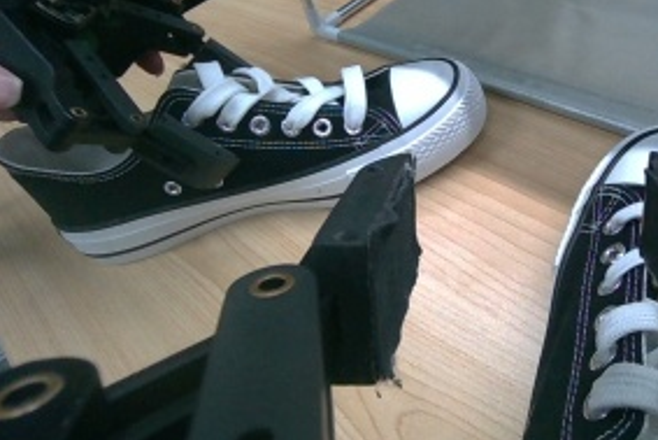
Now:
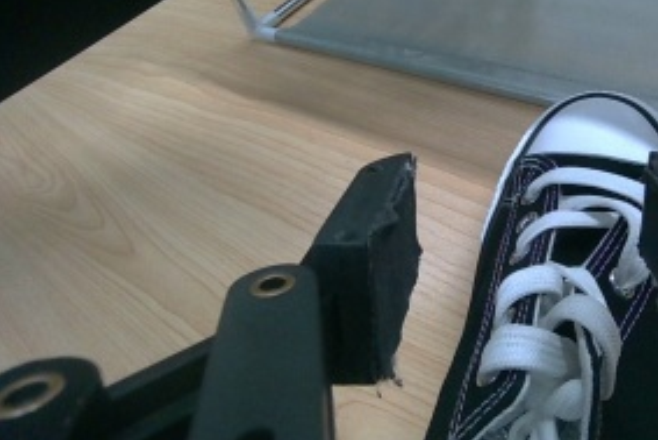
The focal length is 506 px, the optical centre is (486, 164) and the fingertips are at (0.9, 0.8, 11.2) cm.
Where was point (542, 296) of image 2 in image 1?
[647, 334]
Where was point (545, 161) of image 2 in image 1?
[627, 192]
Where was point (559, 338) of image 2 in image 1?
out of view
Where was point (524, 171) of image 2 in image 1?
[604, 199]
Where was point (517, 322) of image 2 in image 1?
[625, 359]
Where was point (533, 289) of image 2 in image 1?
[637, 327]
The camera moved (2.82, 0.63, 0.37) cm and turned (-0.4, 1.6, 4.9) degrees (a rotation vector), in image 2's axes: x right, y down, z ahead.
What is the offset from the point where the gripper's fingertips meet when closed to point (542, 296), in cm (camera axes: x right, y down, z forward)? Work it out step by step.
Same point in image 1: (647, 334)
Lens distortion: small
Without the rotation = (647, 334) rotated by (0.4, -1.6, -4.9) degrees = (645, 315)
Parallax in x = 645 - 542 = 103 px
Pixels from centre = 645 - 486 = 159 px
Depth = (focal length * move right - pixels from centre * move ahead) / parallax = (506 * 2.82 - 159 * 0.37) / 103 = (1426.92 - 58.83) / 103 = 1368.09 / 103 = 13.3 cm
Right of the camera = (x - centre x) * depth / focal length = (542 - 486) * 13.3 / 506 = 1.5 cm
Down from the camera = (y - centre y) * depth / focal length = (296 - 164) * 13.3 / 506 = 3.5 cm
Offset = (right, down, depth) - fingertips = (1.5, 3.5, 13.3) - (0.9, 0.8, 11.2) = (0.6, 2.7, 2.1) cm
Between the fingers? no
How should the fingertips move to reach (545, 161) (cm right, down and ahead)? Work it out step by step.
Same point in image 1: (627, 192)
Lens distortion: small
Without the rotation = (627, 192) rotated by (0.4, -1.6, -4.9) degrees = (614, 177)
Parallax in x = 614 - 545 = 69 px
Pixels from centre = 614 - 486 = 128 px
Depth = (focal length * move right - pixels from centre * move ahead) / parallax = (506 * 2.82 - 128 * 0.37) / 69 = (1426.92 - 47.36) / 69 = 1379.56 / 69 = 20.0 cm
Right of the camera = (x - centre x) * depth / focal length = (545 - 486) * 20.0 / 506 = 2.3 cm
Down from the camera = (y - centre y) * depth / focal length = (161 - 164) * 20.0 / 506 = -0.1 cm
Offset = (right, down, depth) - fingertips = (2.3, -0.1, 20.0) - (0.9, 0.8, 11.2) = (1.4, -0.9, 8.8) cm
Between the fingers? no
